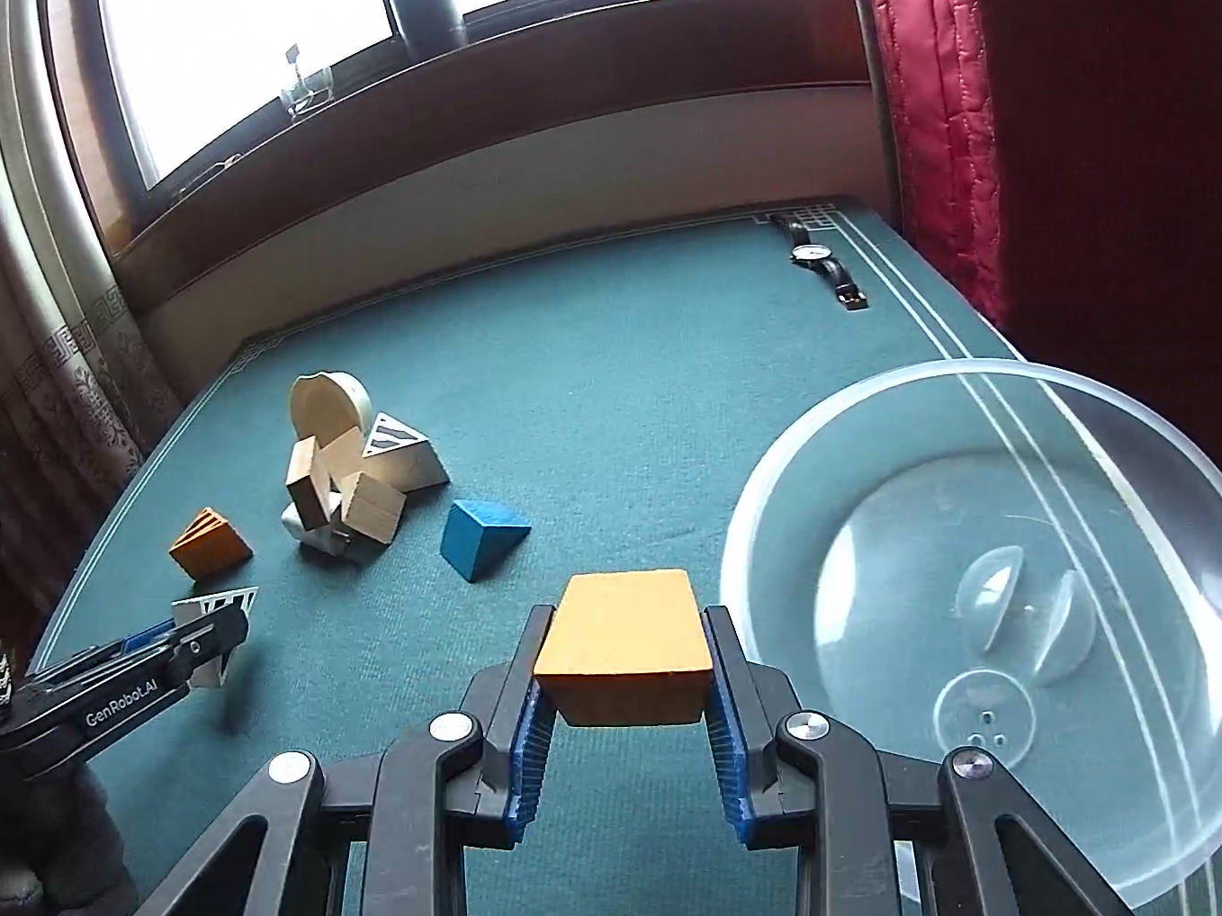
Suppose a depth sensor's output is colored so far things are bright and near things are dark. Which of the orange block @ <624, 654> or the wristwatch @ <813, 256> shows up brighter?
(1) the orange block
(2) the wristwatch
-> (2) the wristwatch
Would a person facing the camera see the blue block @ <479, 536> to the right of the wristwatch @ <813, 256>?
(1) yes
(2) no
-> (1) yes
Suppose the wrist-camera picture is spun 180 degrees. Of the orange block @ <624, 654> or the wristwatch @ <813, 256>, which ends up closer to the image's bottom?
(1) the orange block
(2) the wristwatch
-> (2) the wristwatch
Consider two statements: the wristwatch @ <813, 256> is to the right of the orange block @ <624, 654>, and the wristwatch @ <813, 256> is to the left of the orange block @ <624, 654>. Which statement holds, the first claim or the second claim?
(1) the second claim
(2) the first claim
-> (2) the first claim
Suppose the picture is shown in a mirror. Does the bowl @ <999, 557> then appear on the right?
(1) yes
(2) no
-> (2) no
